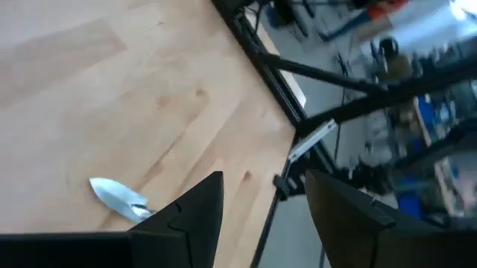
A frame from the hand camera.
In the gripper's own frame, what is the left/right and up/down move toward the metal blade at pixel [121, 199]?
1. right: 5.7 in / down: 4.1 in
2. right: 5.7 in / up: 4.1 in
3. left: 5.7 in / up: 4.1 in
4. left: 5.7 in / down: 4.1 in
4
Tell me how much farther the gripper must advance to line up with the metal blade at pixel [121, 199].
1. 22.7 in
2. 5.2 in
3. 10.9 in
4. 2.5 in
2
